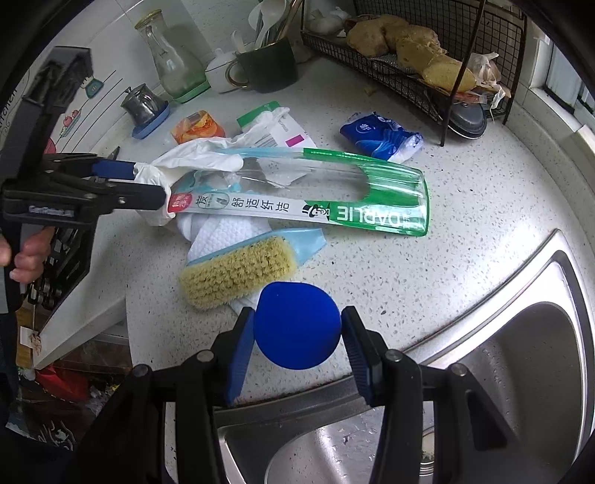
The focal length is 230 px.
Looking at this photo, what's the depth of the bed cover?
Not in frame
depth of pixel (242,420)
13.7 centimetres
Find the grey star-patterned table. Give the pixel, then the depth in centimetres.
Grey star-patterned table not visible
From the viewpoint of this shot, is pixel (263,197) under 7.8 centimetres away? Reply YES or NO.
NO
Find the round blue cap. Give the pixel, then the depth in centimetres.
(298,324), 10.0 centimetres
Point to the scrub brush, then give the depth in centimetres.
(238,276), 14.9 centimetres
